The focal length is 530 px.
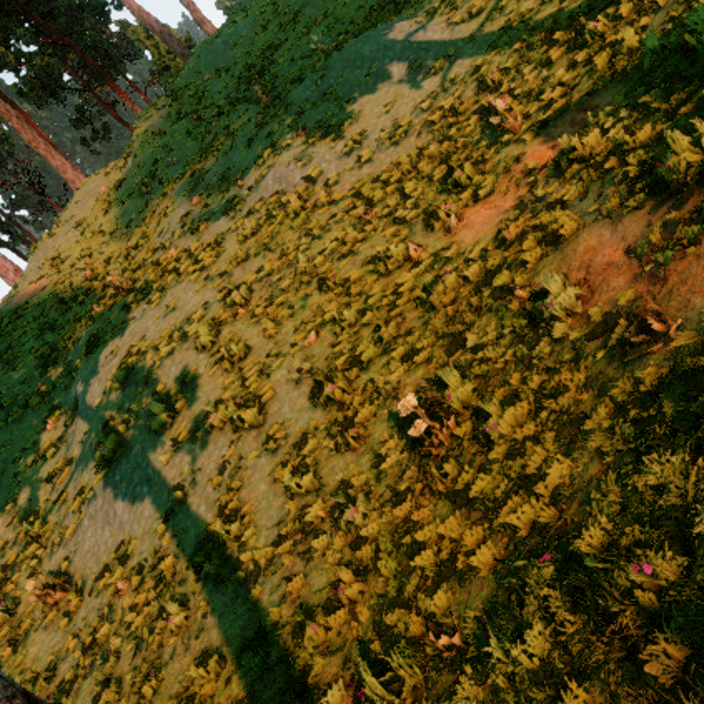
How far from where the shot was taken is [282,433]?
317 inches

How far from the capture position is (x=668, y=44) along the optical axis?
7.72m

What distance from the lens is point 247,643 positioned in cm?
606

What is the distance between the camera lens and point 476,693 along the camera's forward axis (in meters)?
3.77

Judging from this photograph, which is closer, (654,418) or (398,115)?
(654,418)

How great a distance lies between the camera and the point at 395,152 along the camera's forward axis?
1315 centimetres

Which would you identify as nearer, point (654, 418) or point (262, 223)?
point (654, 418)

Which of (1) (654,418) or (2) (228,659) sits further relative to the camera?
(2) (228,659)

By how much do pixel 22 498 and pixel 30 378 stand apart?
4.86m

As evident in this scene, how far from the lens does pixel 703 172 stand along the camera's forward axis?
211 inches

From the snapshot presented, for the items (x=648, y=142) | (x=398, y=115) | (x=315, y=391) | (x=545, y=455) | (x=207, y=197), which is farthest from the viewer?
(x=207, y=197)

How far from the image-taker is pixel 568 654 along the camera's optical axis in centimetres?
341

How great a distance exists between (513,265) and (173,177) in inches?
714

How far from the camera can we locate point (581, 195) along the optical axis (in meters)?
7.36

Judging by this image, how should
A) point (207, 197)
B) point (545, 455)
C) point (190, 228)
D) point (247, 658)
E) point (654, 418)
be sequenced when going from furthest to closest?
point (207, 197) → point (190, 228) → point (247, 658) → point (545, 455) → point (654, 418)

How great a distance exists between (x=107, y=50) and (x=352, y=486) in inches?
2023

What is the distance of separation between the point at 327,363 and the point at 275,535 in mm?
2934

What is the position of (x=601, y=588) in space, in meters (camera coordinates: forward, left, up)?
(3.45, -1.60, -1.53)

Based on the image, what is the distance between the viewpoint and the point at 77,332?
16.8m

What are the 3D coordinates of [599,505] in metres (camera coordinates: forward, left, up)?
(3.86, -1.77, -1.11)

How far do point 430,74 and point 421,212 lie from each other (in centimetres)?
613

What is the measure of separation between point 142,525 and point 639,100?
10203 mm

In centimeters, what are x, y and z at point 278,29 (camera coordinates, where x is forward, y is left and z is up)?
(2569, 354, 1524)
